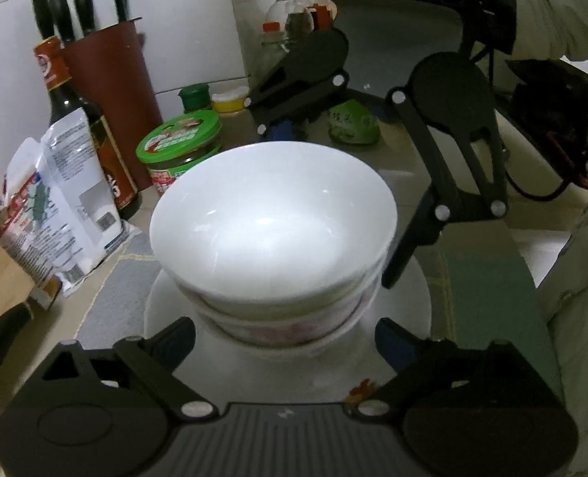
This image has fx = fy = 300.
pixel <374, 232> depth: 149 mm
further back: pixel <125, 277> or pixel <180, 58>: Pixel <180, 58>
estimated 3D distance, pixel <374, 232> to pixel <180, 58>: 364 mm
